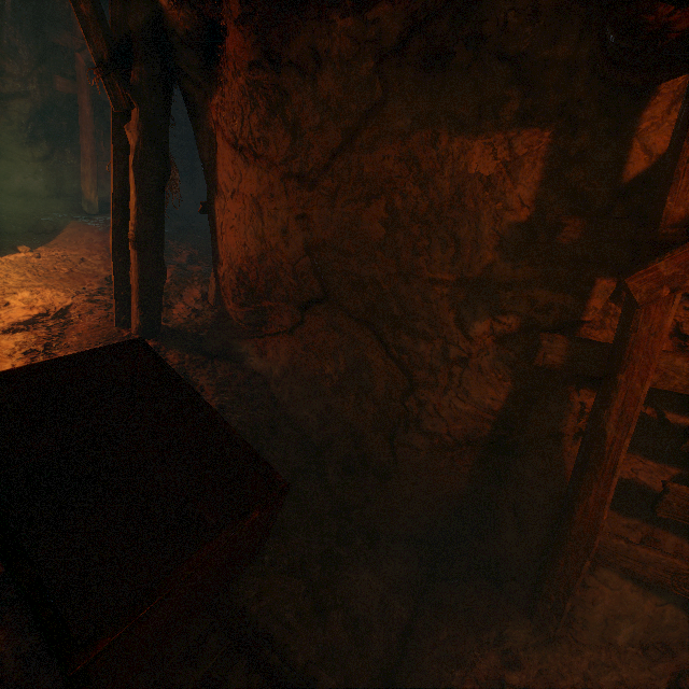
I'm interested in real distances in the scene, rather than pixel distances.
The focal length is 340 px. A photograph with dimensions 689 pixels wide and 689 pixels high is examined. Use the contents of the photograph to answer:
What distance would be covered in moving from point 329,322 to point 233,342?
1.85 meters

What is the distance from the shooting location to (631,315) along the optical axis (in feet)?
5.92

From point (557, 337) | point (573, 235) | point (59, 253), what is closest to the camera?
point (573, 235)

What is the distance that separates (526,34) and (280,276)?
2.63 m

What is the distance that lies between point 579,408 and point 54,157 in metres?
9.92

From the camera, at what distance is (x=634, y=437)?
7.82 ft

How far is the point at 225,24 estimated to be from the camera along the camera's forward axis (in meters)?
2.88

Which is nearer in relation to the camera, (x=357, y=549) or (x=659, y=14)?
(x=659, y=14)

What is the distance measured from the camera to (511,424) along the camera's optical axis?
277 cm

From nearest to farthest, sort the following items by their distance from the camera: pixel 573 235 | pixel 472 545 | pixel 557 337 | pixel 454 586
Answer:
1. pixel 573 235
2. pixel 557 337
3. pixel 454 586
4. pixel 472 545

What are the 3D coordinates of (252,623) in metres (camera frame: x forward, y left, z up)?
(2.49, 0.67, -2.02)

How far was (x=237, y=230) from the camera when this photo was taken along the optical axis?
356cm

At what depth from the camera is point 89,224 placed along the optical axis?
22.4 feet

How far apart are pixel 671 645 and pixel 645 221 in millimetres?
3042

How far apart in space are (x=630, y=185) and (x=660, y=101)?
15.9 inches

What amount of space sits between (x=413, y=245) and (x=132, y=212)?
10.4ft

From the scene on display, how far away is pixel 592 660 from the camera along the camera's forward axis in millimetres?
2443

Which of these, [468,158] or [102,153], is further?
[102,153]

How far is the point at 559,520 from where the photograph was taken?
2473 millimetres

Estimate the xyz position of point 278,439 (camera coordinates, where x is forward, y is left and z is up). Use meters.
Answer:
(3.97, 0.76, -1.10)

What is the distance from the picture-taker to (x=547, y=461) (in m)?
2.63

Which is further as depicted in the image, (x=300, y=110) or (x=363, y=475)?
(x=363, y=475)

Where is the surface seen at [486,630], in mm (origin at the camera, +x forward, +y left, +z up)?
(2615, -1075, -2170)
